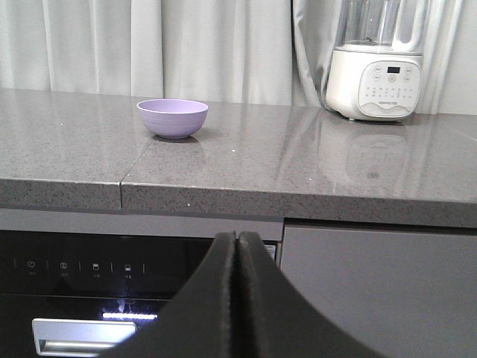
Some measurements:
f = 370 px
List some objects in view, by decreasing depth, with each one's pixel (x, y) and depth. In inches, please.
white curtain: [260, 51]; 41.8 in
white blender: [375, 73]; 33.9 in
purple bowl: [165, 118]; 25.5 in
black built-in oven: [62, 294]; 22.5 in

